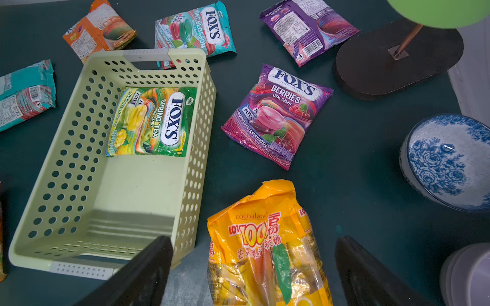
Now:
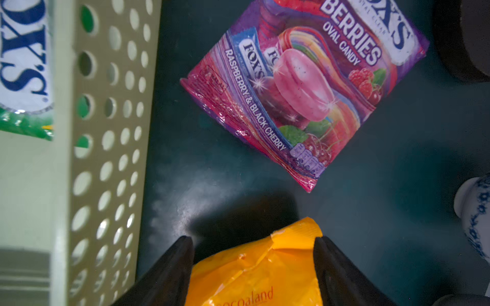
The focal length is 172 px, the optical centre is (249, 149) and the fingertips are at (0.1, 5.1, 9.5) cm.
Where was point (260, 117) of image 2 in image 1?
[253, 133]
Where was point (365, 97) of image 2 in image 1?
[300, 116]
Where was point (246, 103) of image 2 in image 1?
[246, 129]
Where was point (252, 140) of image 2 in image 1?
[251, 145]
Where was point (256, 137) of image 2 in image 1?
[252, 143]
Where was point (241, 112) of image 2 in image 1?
[245, 133]
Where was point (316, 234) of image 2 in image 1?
[288, 183]
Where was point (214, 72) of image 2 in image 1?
[233, 121]
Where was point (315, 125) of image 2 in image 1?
[278, 131]
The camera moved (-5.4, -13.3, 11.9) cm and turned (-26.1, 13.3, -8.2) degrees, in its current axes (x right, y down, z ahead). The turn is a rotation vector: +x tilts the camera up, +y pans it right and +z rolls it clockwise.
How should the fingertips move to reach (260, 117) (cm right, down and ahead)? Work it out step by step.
In image 1: (253, 133)
Lens distortion: small
With the camera's turn undone = (253, 133) rotated by (26.1, -13.3, 8.2) degrees = (218, 40)
Disparity in y = 40 - 117 = -77 px
Pixels from centre = 40 - 149 = -109 px
Depth = (focal length * move down - pixels from centre * move ahead) / disparity = (172 * (-13.3) - (-109) * 11.9) / (-77) = (-2287.6 - (-1297.1)) / (-77) = -990.5 / (-77) = 12.9 cm
Right of the camera ≈ 0.8 cm
Down from the camera ≈ -2.2 cm
Offset = (right, down, depth) - fingertips = (0.8, -2.2, 12.9) - (0.1, 5.1, 9.5) = (0.7, -7.3, 3.4) cm
Would the fingertips close on that exact spot? no
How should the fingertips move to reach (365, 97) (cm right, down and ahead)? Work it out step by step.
In image 1: (300, 116)
Lens distortion: small
With the camera's turn undone = (300, 116) rotated by (26.1, -13.3, 8.2) degrees = (275, 31)
Disparity in x = 275 - 365 = -90 px
Pixels from centre = 275 - 249 = 26 px
Depth = (focal length * move right - pixels from centre * move ahead) / disparity = (172 * (-5.4) - 26 * 11.9) / (-90) = (-928.8 - 309.4) / (-90) = -1238.2 / (-90) = 13.8 cm
Right of the camera ≈ 9.3 cm
Down from the camera ≈ -3.9 cm
Offset = (right, down, depth) - fingertips = (9.3, -3.9, 13.8) - (0.1, 5.1, 9.5) = (9.2, -9.0, 4.3) cm
Would the fingertips close on that exact spot? no
